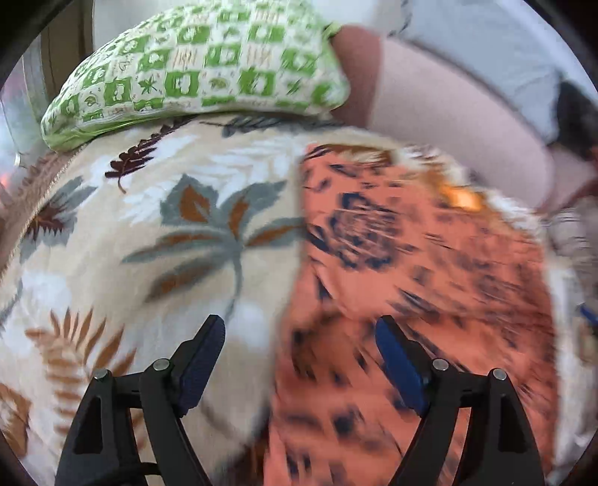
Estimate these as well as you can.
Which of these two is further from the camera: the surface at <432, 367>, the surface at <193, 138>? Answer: The surface at <193, 138>.
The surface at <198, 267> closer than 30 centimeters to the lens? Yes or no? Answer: Yes.
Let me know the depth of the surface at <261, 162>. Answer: 21.4 centimeters.
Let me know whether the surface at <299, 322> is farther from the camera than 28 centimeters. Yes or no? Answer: No.
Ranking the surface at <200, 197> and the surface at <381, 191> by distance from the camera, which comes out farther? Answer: The surface at <381, 191>.
